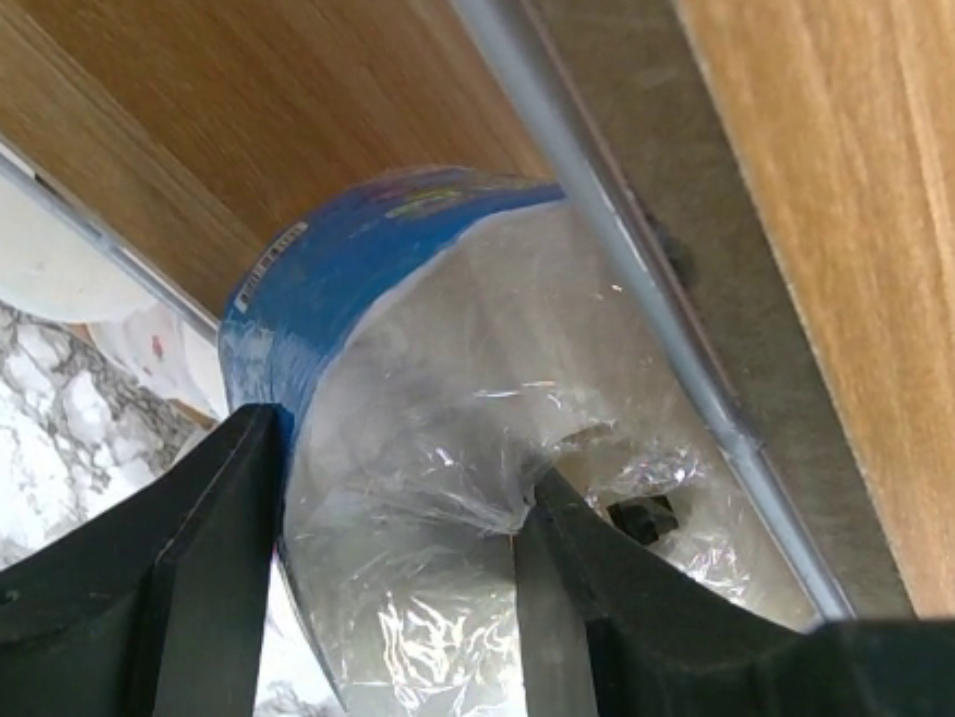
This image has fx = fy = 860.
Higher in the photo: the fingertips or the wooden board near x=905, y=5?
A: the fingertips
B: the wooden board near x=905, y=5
B
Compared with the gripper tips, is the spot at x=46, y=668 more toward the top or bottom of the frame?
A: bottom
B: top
A
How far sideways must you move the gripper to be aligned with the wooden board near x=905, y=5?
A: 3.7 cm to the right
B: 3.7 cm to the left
A
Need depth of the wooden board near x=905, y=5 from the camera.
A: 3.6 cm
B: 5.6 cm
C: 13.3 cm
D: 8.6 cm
B
